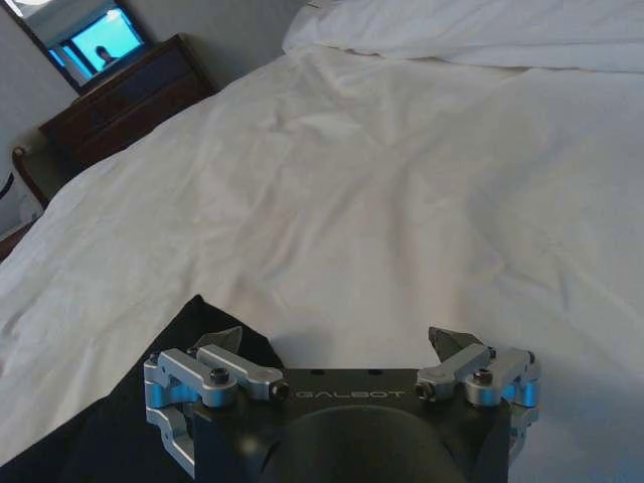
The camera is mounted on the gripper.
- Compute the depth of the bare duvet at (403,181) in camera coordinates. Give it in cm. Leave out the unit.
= 34.1
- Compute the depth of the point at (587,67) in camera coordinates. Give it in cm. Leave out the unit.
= 31.4
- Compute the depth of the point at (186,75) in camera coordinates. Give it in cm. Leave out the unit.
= 270.8
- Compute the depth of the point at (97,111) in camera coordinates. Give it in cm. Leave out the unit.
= 268.6
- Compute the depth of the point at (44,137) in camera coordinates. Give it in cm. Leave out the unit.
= 270.2
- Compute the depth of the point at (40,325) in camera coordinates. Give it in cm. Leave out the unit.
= 52.7
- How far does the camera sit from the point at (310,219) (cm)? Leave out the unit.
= 37.4
